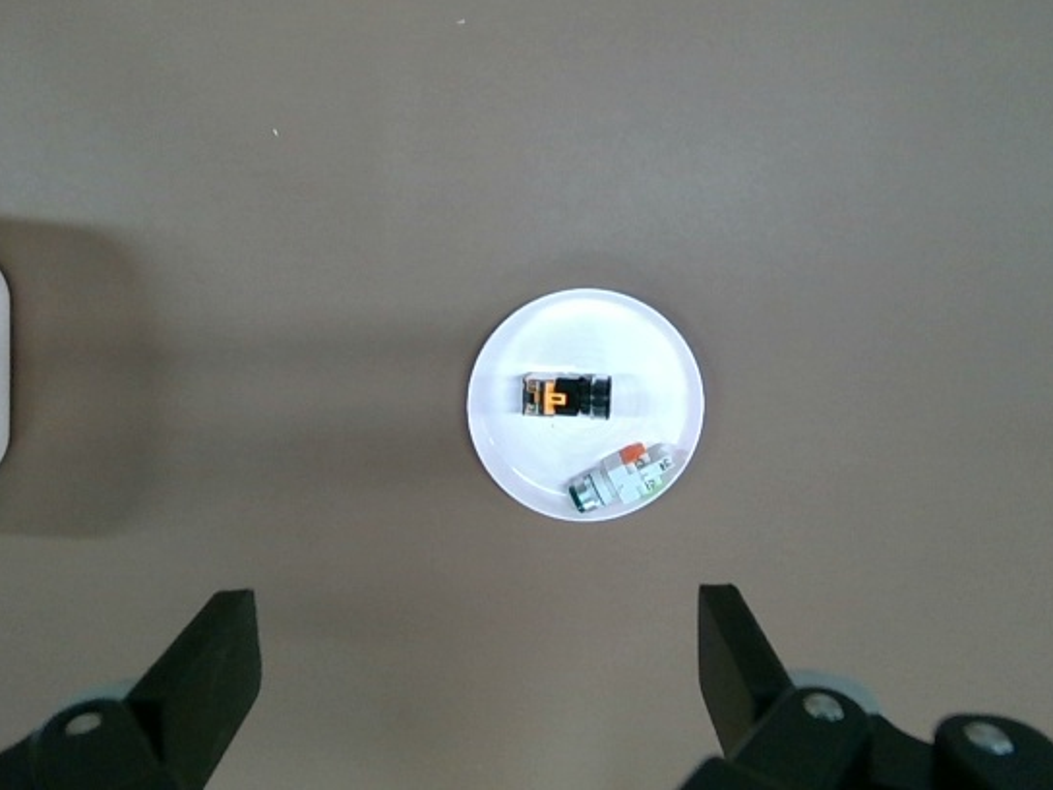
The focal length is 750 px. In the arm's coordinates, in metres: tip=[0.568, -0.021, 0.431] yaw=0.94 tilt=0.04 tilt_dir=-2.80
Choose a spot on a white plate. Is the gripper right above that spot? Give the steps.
White plate: pixel (575, 330)
Spot straight below the gripper: (526, 353)
Offset right in the image ≈ 0.039 m
Offset up in the image ≈ 0.018 m
Image right, in the arm's axes = (cos(yaw), sin(yaw)) = (cos(0.94), sin(0.94)) = (0.590, 0.808)
Image up, in the arm's axes = (-sin(yaw), cos(yaw)) = (-0.808, 0.590)
Move = offset right * image right + offset up * image up = 0.039 * (0.590, 0.808) + 0.018 * (-0.808, 0.590) = (0.008, 0.042) m
Goal = tip + move = (0.568, -0.021) + (0.008, 0.042) = (0.576, 0.021) m
Distance to move = sqrt(0.008^2 + 0.042^2) = 0.043 m
Lined up (within 0.02 m)? 0.043 >= 0.02, so no
